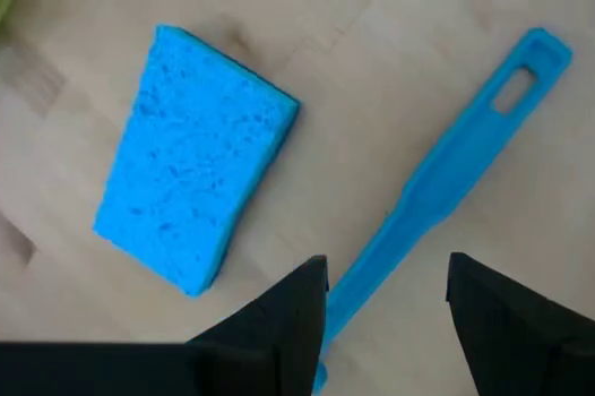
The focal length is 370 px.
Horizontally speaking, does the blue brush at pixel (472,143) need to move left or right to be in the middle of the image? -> Left
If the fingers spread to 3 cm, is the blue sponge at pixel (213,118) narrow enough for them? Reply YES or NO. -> NO
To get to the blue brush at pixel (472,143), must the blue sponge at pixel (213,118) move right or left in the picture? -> Right
